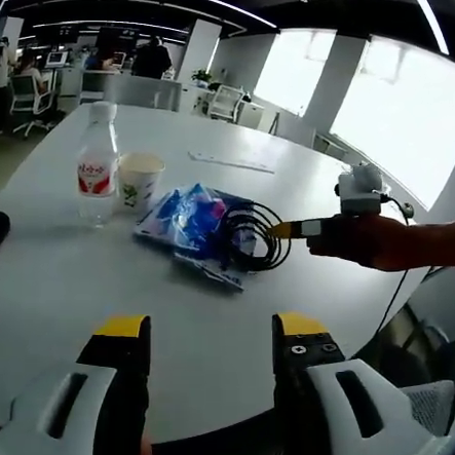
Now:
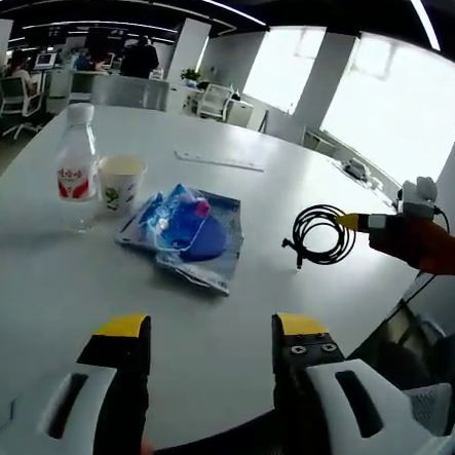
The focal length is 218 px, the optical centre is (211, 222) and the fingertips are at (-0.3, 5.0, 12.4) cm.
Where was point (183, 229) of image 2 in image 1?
[200, 227]
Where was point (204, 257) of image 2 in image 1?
[220, 254]
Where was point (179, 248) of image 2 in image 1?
[196, 246]
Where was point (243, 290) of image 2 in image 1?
[256, 287]
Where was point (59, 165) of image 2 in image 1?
[79, 161]
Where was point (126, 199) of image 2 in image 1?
[144, 196]
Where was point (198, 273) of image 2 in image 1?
[214, 269]
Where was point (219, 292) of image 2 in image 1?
[234, 287]
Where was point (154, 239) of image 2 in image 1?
[174, 233]
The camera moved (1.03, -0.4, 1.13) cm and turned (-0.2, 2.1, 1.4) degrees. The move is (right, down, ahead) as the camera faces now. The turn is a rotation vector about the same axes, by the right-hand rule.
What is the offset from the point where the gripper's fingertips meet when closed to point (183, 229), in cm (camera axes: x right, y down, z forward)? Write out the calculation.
Match in image 1: (200, 227)
Lens distortion: small
With the camera's turn undone = (200, 227) rotated by (0.2, -2.1, -1.4) degrees = (192, 227)
Disparity in x = 192 − 183 = 9 px, too small to triangulate
Depth by eye ≈ 30.7 cm
Right of the camera ≈ -4.1 cm
Down from the camera ≈ 1.0 cm
From the fingertips = (right, down, depth) − fingertips = (-4.1, 1.0, 30.7) − (-0.3, 5.0, 12.4) = (-3.8, -4.0, 18.3) cm
Would closing now pinch that exact spot? no
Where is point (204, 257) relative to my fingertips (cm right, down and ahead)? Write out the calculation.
Match in image 1: (220, 254)
Lens distortion: small
With the camera's turn undone = (220, 254) rotated by (0.2, -2.1, -1.4) degrees = (213, 253)
Disparity in x = 213 − 204 = 9 px, too small to triangulate
Depth by eye ≈ 30.3 cm
Right of the camera = (x − centre x) × depth ÷ focal length = (204 − 211) × 30.3 ÷ 218 = -1.0 cm
Down from the camera = (y − centre y) × depth ÷ focal length = (257 − 222) × 30.3 ÷ 218 = 4.9 cm
From the fingertips = (right, down, depth) − fingertips = (-1.0, 4.9, 30.3) − (-0.3, 5.0, 12.4) = (-0.7, -0.1, 17.9) cm
Would closing now pinch that exact spot? no
